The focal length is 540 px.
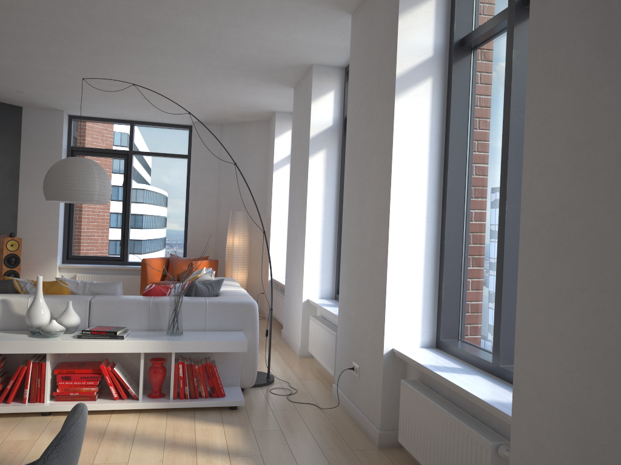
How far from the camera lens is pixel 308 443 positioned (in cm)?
326

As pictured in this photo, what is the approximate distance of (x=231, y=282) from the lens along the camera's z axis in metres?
5.54

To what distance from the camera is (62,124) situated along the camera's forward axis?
8331 mm

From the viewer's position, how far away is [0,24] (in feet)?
15.6

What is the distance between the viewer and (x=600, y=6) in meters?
1.63

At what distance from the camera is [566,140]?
175 cm

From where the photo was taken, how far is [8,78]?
657cm

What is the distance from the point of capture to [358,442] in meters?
3.30

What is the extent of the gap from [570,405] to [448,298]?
160 cm

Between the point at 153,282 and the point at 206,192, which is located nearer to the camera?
the point at 153,282

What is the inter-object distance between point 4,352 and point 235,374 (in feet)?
5.15

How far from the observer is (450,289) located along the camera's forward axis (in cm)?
328

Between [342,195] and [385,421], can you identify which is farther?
[342,195]

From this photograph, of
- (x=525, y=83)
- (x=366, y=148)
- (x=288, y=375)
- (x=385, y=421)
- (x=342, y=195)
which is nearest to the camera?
(x=525, y=83)

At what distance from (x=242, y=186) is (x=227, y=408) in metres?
5.19

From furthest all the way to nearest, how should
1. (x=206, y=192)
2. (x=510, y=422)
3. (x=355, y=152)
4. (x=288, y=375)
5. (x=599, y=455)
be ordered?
(x=206, y=192) → (x=288, y=375) → (x=355, y=152) → (x=510, y=422) → (x=599, y=455)

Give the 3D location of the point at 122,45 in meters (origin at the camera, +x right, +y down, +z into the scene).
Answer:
(-1.80, -1.80, 5.16)

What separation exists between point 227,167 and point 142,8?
4570mm

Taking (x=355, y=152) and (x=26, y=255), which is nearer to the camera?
(x=355, y=152)

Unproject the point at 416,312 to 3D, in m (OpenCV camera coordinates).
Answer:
(0.65, 0.49, 3.29)

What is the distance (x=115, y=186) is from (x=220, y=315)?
567 cm

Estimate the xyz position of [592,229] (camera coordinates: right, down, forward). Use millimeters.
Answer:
(852, -10, 1626)

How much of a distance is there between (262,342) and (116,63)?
3.45m
